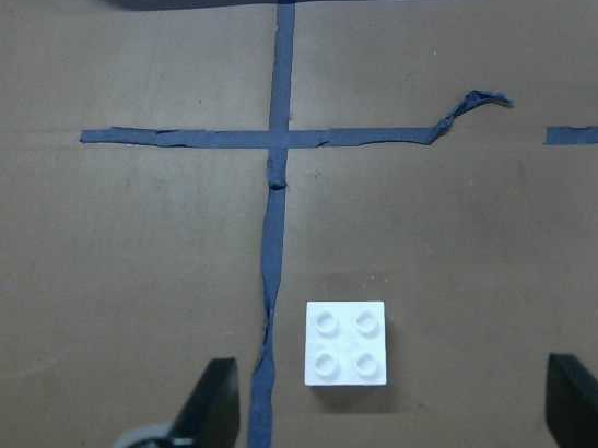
Q1. Any idea how wide the block at (346,332) is in inches? Just the number.
A1. 1.2

Q2. Estimate depth: the block at (346,332). Measure in inches. Just the number.
A2. 8.0

